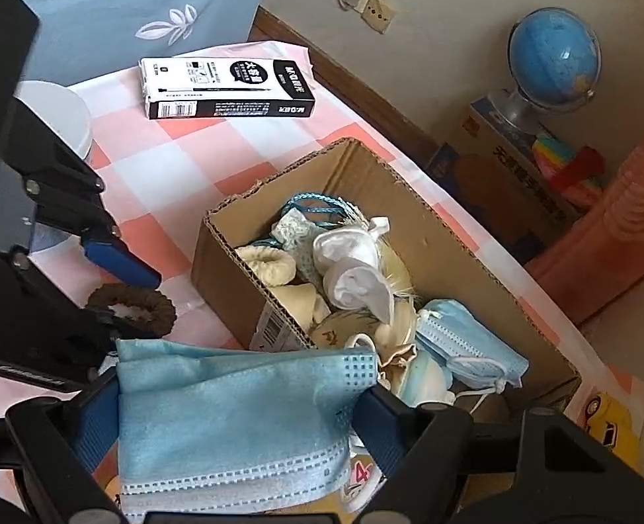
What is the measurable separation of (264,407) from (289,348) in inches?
5.14

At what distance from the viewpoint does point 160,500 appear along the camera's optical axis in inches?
4.34

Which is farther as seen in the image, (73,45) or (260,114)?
(73,45)

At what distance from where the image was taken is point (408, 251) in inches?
13.51

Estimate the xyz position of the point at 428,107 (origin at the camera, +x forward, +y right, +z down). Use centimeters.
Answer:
(128.6, 30.1, -41.8)

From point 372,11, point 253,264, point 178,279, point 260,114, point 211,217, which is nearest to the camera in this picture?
point 211,217

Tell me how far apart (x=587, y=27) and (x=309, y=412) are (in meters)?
1.015

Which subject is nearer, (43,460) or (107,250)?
(43,460)

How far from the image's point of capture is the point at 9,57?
0.385 ft

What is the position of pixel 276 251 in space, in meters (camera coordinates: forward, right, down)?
(0.305, -0.028, -0.007)

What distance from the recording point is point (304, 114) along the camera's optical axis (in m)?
0.443

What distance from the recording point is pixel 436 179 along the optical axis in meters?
1.108

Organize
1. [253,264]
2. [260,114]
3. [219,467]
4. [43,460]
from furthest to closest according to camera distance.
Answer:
[260,114] > [253,264] > [219,467] > [43,460]

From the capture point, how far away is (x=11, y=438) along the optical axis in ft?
0.237

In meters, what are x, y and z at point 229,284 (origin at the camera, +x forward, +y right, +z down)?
(0.267, -0.051, 0.013)

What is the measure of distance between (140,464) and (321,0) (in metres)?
1.474

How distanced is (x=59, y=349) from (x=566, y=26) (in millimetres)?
994

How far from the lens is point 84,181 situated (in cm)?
22.5

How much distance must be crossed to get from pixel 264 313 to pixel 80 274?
0.128m

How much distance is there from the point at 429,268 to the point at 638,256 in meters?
0.575

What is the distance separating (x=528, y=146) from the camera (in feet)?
3.145

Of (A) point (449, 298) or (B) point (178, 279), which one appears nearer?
(B) point (178, 279)

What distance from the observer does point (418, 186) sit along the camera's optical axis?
437mm
